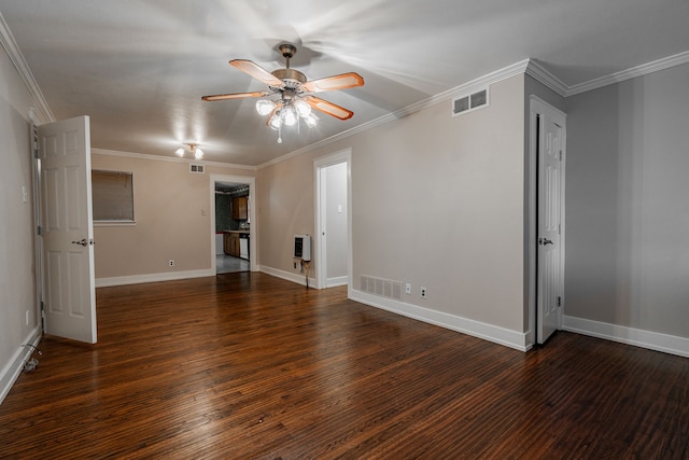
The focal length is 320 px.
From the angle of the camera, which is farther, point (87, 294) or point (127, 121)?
point (127, 121)

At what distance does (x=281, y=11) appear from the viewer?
204 centimetres

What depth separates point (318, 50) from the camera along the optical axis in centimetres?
250

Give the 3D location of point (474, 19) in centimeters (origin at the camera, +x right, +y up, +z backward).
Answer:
(88, 142, -215)

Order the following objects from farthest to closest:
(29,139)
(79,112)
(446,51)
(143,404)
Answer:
1. (79,112)
2. (29,139)
3. (446,51)
4. (143,404)

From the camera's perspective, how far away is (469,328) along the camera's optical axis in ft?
10.7

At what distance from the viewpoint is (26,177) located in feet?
9.48

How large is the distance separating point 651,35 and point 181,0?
328cm

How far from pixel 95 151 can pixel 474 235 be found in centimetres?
654

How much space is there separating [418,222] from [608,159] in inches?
76.3

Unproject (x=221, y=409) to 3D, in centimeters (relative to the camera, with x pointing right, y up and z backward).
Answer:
(-77, -113, -200)

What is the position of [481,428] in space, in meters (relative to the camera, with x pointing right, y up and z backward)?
(0.78, -1.13, -1.82)

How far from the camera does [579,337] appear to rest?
320 centimetres

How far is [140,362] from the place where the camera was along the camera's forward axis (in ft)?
8.79

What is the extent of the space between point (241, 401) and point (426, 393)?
48.9 inches

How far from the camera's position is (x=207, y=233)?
6980 millimetres

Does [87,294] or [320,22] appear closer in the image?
[320,22]

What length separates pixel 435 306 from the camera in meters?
3.62

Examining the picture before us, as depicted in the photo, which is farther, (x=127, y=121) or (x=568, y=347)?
(x=127, y=121)

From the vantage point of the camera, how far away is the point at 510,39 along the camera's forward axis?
2396 millimetres

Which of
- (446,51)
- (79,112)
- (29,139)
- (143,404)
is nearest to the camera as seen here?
(143,404)

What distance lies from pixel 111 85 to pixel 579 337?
5301mm

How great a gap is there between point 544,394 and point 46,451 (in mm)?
2927
